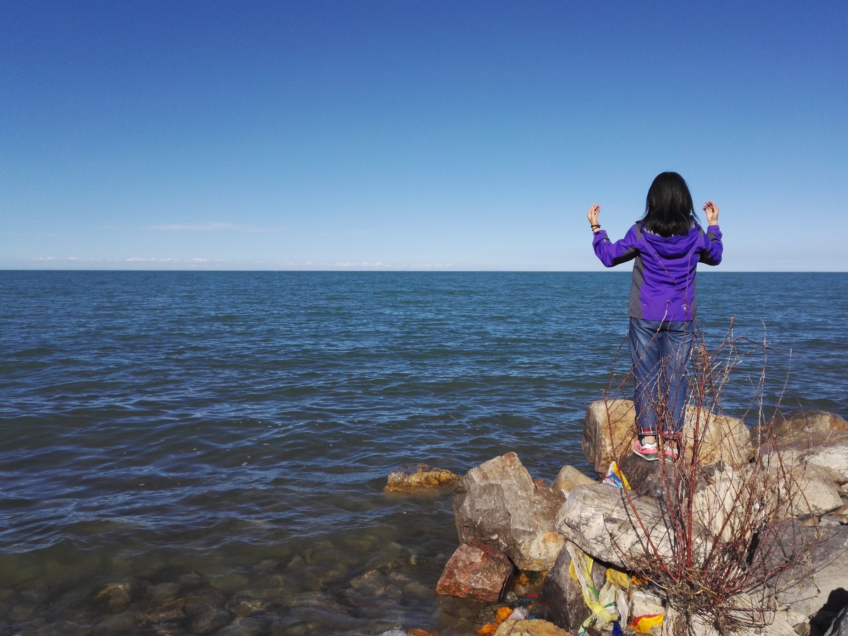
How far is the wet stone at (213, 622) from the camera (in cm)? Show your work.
Edge pixels: (190, 630), (230, 613)
Real size ≈ 39.5 cm
Size in pixels = √((230 - 190)² + (630 - 613)²) = 43 px
Focal length ≈ 550 px
Distance = focal length · real size / size in pixels = 550 · 39.5 / 43 = 505.2 cm
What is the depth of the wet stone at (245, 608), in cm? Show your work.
Edge pixels: (226, 608), (265, 605)
Real size ≈ 36.8 cm
Size in pixels = √((265 - 226)² + (608 - 605)²) = 39 px
Distance = focal length · real size / size in pixels = 550 · 36.8 / 39 = 519.0 cm
